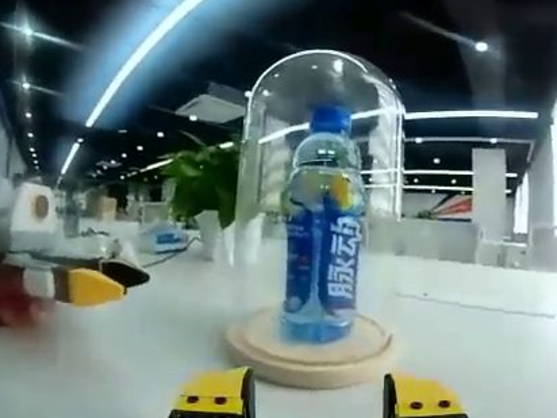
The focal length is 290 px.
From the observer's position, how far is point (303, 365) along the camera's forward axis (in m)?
0.185

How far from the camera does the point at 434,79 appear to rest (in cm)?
293.0

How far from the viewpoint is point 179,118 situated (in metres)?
4.434

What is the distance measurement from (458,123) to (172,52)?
14.105 feet

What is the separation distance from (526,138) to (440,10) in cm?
329.0

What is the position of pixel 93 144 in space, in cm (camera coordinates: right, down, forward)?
(-366.3, -133.8, 468.1)

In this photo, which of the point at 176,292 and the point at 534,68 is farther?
the point at 534,68

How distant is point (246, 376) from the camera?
0.095m

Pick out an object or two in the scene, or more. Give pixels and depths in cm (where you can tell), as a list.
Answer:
- wide white worktop (552,363)
- clear glass dome cover (326,106)
- blue plastic Mizone bottle (325,227): 22.6 cm

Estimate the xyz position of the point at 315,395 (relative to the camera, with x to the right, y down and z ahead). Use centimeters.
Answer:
(2.2, 12.7, 16.4)

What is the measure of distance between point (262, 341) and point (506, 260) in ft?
10.176

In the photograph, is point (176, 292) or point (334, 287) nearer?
point (334, 287)

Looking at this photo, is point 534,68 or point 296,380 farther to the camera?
point 534,68

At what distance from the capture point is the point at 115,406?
126 millimetres

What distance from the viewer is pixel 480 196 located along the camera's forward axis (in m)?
4.113

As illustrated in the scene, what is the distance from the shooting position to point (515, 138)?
3.629m

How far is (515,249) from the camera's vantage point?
205.9 cm

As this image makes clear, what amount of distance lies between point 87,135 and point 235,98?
10.203 feet
